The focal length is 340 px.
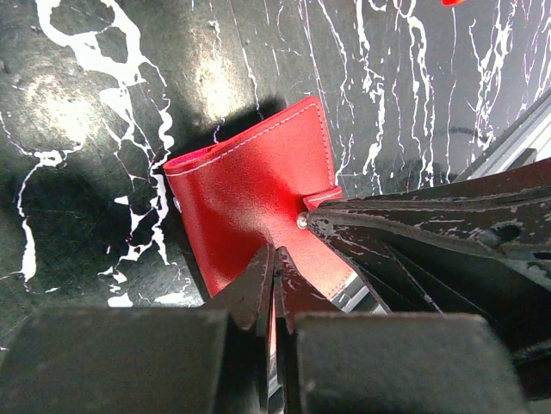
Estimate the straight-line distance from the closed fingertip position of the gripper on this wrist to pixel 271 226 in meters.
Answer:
0.01

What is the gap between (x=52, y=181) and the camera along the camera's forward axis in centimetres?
10.3

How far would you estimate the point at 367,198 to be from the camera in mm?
130

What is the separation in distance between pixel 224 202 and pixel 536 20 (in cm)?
39.0

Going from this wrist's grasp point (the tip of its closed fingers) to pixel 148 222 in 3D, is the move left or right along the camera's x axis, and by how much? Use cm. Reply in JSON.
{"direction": "left", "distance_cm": 4.7}

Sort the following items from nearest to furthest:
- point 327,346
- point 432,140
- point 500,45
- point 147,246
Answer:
point 327,346, point 147,246, point 432,140, point 500,45

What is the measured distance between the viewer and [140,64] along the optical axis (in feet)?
0.36

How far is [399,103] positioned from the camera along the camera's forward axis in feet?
0.70

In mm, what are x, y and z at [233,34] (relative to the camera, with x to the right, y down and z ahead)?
(-17, -68, 130)

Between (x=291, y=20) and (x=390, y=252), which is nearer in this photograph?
(x=390, y=252)

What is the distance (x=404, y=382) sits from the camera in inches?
1.17

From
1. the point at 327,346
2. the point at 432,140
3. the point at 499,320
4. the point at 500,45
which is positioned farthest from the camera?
the point at 500,45

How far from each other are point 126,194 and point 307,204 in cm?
7.7

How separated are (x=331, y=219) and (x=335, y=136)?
0.217 ft

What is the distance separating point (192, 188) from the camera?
0.12 metres

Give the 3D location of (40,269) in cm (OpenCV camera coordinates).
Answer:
(-7.6, 1.9, 10.7)

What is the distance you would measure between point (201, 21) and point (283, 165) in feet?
0.20

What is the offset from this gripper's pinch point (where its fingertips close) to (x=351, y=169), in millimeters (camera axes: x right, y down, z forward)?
(46, -43, 49)

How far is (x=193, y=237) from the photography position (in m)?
0.13

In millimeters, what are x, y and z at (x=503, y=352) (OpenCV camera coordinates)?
(22, 14, 32)

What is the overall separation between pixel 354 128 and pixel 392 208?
0.09 metres

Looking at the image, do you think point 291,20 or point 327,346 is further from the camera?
point 291,20

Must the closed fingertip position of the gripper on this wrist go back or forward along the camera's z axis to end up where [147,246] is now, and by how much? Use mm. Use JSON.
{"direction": "back", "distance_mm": 20}

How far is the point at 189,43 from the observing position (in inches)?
4.72

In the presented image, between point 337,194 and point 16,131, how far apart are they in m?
0.13

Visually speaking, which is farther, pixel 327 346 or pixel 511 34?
pixel 511 34

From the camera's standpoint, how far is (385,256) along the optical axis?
4.87 inches
